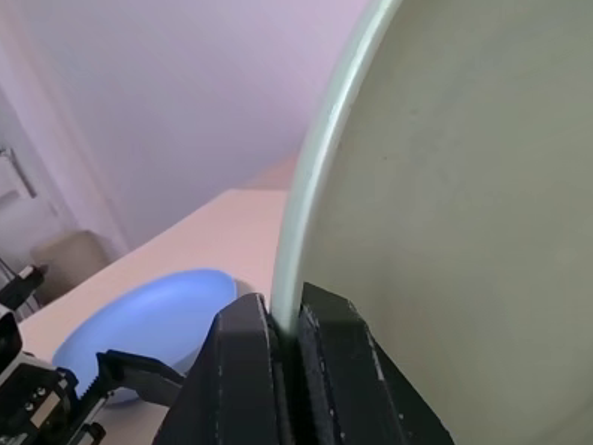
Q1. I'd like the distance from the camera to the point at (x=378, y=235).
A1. 0.111 metres

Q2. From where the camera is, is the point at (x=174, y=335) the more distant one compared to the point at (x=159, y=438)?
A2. yes

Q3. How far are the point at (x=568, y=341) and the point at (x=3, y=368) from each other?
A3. 0.253 metres

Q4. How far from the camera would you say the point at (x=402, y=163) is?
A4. 0.112 metres

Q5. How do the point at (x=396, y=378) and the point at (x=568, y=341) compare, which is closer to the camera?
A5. the point at (x=396, y=378)

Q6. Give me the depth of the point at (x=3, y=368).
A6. 0.279 metres

